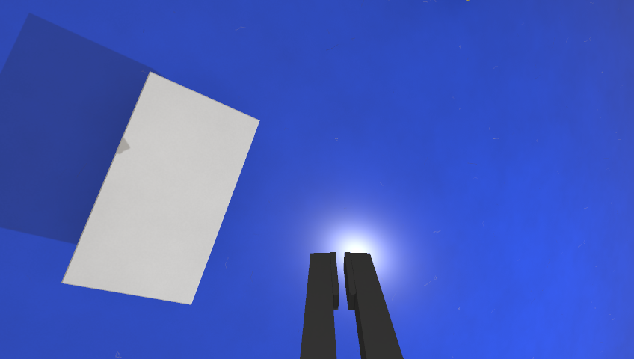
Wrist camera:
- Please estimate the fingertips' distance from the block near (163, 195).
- Measured at the fingertips, my distance to the block near (163, 195) is 4 in.
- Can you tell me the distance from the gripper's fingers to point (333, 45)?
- The Euclidean distance from the gripper fingertips to point (333, 45) is 7 in.
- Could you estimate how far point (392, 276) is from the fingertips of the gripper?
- Distance from the fingertips to point (392, 276): 7 in.
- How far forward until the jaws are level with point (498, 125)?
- To be level with point (498, 125), the gripper must still advance 9 in.
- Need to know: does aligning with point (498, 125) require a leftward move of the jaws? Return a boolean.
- False
